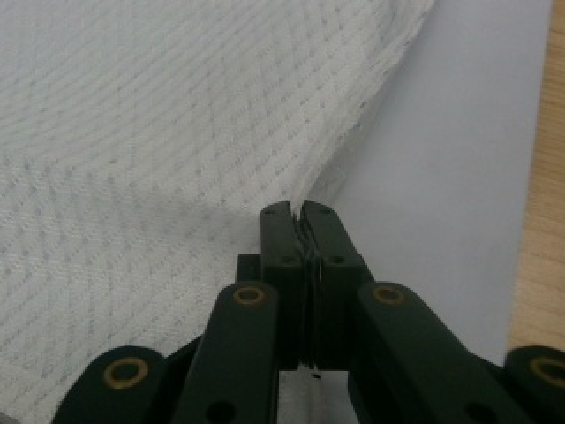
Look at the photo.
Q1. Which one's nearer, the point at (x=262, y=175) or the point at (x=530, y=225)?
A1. Depth-wise, of the point at (x=262, y=175) and the point at (x=530, y=225), the nearer is the point at (x=262, y=175).

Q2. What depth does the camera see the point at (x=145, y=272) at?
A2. The z-distance from the camera to the point at (x=145, y=272) is 11.9 centimetres.

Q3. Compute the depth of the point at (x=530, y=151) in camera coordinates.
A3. From the lens, the point at (x=530, y=151) is about 15.5 centimetres away.

